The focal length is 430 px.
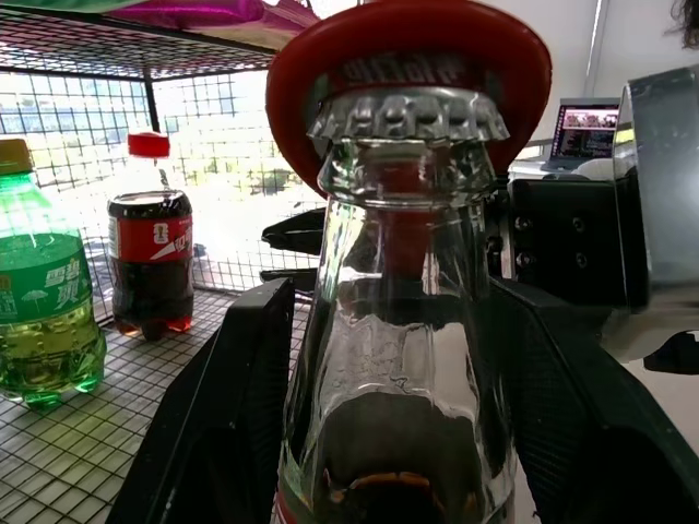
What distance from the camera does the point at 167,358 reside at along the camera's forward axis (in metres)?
0.314

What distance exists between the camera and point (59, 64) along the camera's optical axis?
11.97 inches

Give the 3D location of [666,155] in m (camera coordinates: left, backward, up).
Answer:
(-0.062, -0.084, 0.021)

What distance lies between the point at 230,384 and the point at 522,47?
0.065 m

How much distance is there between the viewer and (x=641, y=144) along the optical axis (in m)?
0.084

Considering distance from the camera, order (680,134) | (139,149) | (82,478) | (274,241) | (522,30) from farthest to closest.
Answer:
(139,149)
(82,478)
(274,241)
(680,134)
(522,30)

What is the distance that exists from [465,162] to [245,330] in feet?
0.153

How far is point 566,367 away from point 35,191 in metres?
0.273

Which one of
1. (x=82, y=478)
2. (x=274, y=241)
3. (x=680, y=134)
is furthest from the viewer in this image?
(x=82, y=478)

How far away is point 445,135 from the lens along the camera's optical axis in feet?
0.214

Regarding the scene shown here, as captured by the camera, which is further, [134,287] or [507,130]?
[134,287]

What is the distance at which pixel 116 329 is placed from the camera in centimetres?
34.6

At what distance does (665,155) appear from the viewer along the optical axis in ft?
0.275

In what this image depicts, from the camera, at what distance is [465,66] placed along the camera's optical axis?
6.3cm

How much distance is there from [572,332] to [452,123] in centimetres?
3.9

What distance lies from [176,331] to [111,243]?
0.270 ft

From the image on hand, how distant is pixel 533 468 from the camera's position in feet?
0.246

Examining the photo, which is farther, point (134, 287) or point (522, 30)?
point (134, 287)

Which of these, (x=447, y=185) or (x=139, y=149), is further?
(x=139, y=149)

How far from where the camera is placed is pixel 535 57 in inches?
2.49

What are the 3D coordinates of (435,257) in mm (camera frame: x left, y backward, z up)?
(-15, -75, 1)

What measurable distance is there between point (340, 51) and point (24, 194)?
0.786 feet

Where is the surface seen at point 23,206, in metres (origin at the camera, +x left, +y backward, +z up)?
(0.171, -0.229, 0.031)
